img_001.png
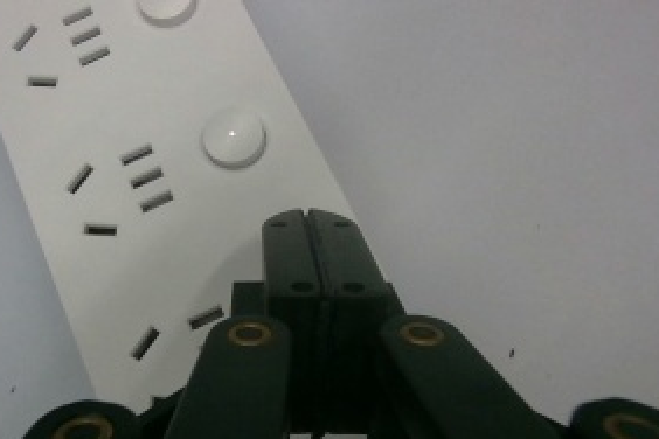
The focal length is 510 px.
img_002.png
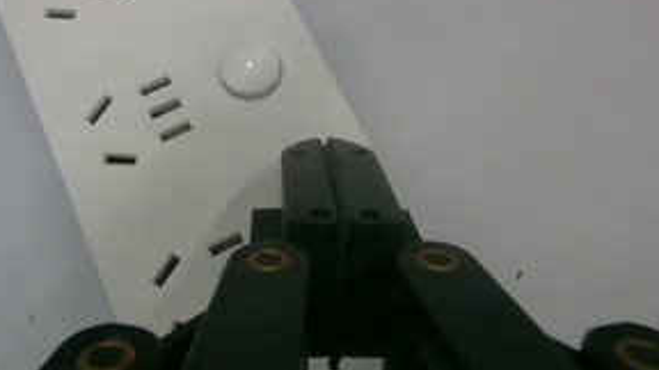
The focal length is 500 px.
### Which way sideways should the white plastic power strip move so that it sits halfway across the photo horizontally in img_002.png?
right

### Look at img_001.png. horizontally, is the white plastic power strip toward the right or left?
left

